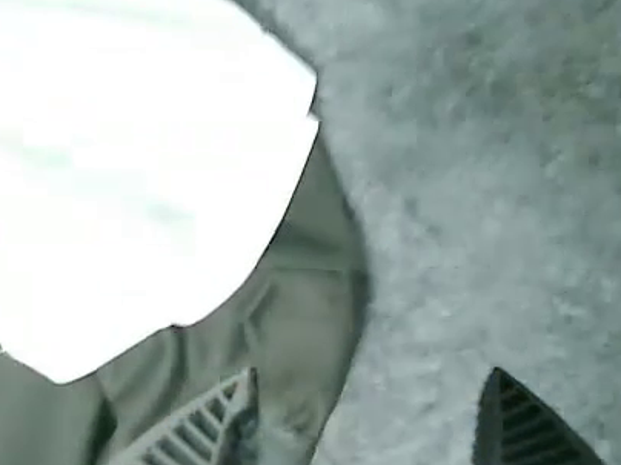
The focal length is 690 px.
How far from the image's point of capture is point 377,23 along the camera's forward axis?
0.228 meters

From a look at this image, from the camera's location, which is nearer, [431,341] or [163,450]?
[163,450]

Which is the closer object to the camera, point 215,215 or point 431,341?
point 215,215

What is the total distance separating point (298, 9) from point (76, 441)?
0.155m

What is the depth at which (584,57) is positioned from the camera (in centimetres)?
22.5

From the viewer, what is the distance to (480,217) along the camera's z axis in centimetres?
23.2

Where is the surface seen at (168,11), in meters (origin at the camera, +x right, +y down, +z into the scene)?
(-0.044, -0.068, 0.219)

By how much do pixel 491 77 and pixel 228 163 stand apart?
89 mm

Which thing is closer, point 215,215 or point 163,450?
point 163,450

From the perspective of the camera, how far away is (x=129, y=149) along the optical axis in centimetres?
21.1

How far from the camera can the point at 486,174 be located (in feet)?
0.757

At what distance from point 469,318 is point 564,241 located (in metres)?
0.040

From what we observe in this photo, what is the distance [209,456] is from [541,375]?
166 millimetres

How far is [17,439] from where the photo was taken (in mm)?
231

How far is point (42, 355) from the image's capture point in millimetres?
209

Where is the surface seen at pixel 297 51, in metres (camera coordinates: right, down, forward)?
(-0.004, -0.059, 0.231)

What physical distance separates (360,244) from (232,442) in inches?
5.15

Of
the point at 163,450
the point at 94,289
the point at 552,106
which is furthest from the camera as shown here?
the point at 552,106

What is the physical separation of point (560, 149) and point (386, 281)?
0.071 metres

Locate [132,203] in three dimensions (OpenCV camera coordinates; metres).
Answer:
(-0.052, -0.009, 0.205)

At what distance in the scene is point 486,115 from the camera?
9.01 inches

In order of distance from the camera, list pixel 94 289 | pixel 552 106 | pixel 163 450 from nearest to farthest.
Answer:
pixel 163 450
pixel 94 289
pixel 552 106

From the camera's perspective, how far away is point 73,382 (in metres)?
0.221
